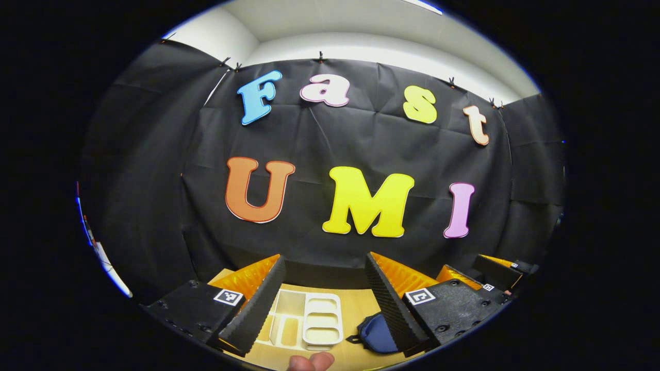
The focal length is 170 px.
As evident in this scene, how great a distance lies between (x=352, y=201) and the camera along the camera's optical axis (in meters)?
0.578

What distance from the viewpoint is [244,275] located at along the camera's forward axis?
9.0cm

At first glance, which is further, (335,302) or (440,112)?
(440,112)

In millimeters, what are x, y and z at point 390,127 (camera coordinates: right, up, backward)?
(249, 279, -590)

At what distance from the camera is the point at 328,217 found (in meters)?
0.585

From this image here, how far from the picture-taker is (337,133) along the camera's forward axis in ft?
1.931

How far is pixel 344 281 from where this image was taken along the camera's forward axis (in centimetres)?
59.9

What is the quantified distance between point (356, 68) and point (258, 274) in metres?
0.938

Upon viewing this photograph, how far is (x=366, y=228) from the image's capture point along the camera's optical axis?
586 millimetres

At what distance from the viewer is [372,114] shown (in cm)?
59.5

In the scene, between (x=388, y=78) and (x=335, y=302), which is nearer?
(x=335, y=302)

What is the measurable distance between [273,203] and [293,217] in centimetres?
9.2

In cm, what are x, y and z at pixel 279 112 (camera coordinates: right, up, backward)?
(-20.7, 35.5, -59.4)

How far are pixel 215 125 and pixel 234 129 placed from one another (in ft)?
0.352

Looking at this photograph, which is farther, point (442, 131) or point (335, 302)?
point (442, 131)

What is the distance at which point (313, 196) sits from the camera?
58.0 cm

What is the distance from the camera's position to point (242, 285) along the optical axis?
7.7 centimetres

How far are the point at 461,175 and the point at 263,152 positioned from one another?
0.833 metres

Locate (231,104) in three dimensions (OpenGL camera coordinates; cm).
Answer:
(-46.4, 44.4, -57.5)

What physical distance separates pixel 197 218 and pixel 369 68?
1171 mm

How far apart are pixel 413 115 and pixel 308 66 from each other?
1.902 feet
